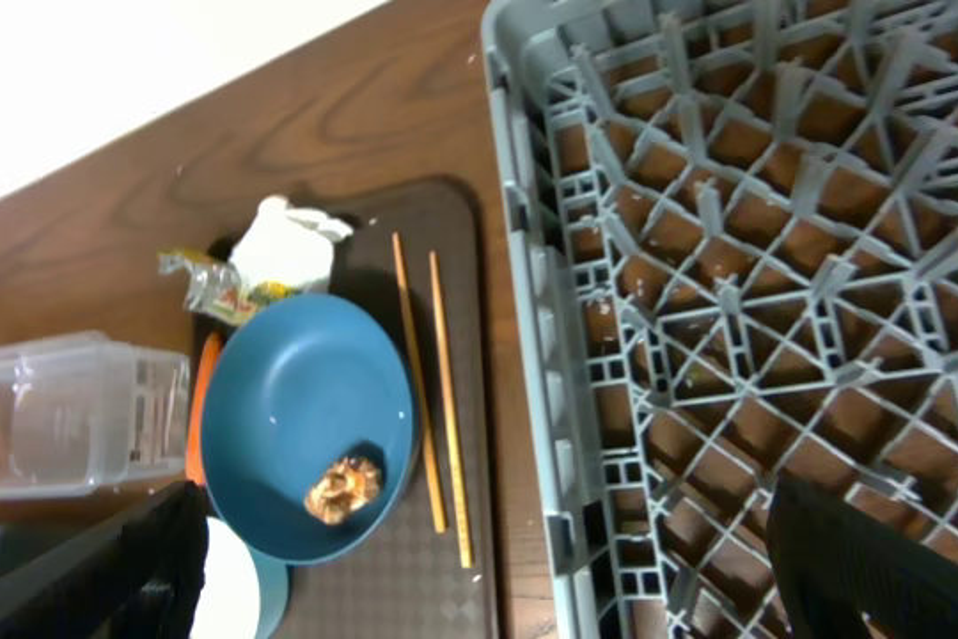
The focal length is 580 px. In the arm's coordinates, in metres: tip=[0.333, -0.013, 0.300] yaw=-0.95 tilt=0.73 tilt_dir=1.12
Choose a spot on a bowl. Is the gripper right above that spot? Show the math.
Bowl: pixel (309, 400)
Spot straight below the gripper: (682, 457)
Error right in the image ~ -0.302 m
Error up in the image ~ 0.042 m
Image right, in the arm's axes = (cos(yaw), sin(yaw)) = (cos(-0.95), sin(-0.95)) = (0.582, -0.813)
Image up, in the arm's axes = (-sin(yaw), cos(yaw)) = (0.813, 0.582)
Move = error right * image right + error up * image up = -0.302 * (0.582, -0.813) + 0.042 * (0.813, 0.582) = (-0.142, 0.270) m
Goal = tip + move = (0.333, -0.013) + (-0.142, 0.270) = (0.191, 0.257) m
Length of the move = sqrt((-0.142)**2 + 0.270**2) = 0.305 m
Lined up (within 0.02 m)? 0.305 >= 0.02, so no
